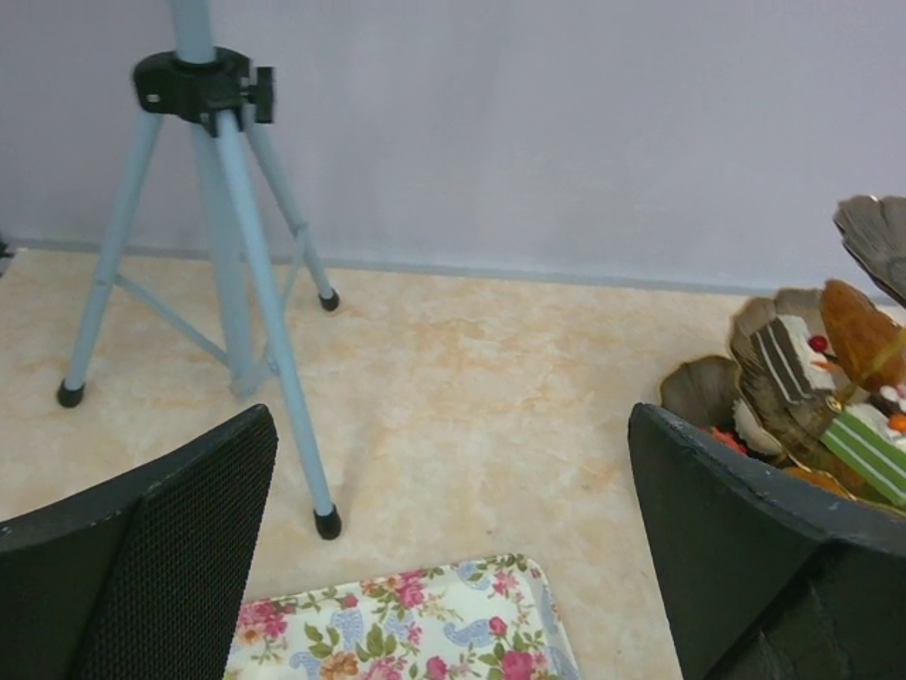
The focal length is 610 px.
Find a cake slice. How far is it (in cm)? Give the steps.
Pixel: (881, 452)
Edges: (864, 477), (903, 430)
Apparent size = √((903 - 864)² + (477 - 430)²) = 61 px
True size ≈ 4.2 cm
Depth = focal length × true size / apparent size = 610 × 4.2 / 61 = 42.0 cm
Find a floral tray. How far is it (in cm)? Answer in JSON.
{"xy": [460, 619], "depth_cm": 44.3}
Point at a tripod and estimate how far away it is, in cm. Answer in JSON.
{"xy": [197, 84], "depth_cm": 30.5}
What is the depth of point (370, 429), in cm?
54.4
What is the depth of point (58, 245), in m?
0.64
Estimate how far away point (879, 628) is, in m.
0.06
